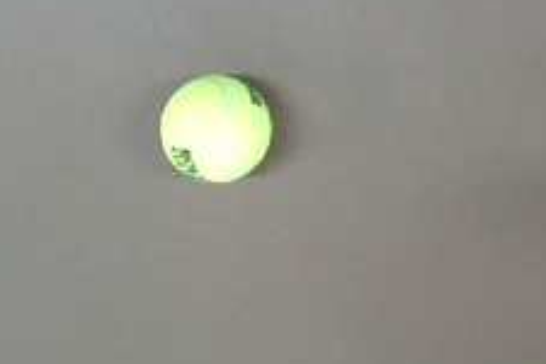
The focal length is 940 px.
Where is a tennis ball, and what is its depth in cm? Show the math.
Pixel: (214, 117)
Edges: (161, 128), (270, 128)
Apparent size = 270 − 161 = 109 px
Actual size ≈ 6.8 cm
Depth = focal length × actual size ÷ apparent size = 940 × 6.8 ÷ 109 = 58.6 cm
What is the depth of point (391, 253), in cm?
64.1
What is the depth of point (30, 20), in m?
0.62
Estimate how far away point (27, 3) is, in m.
0.62
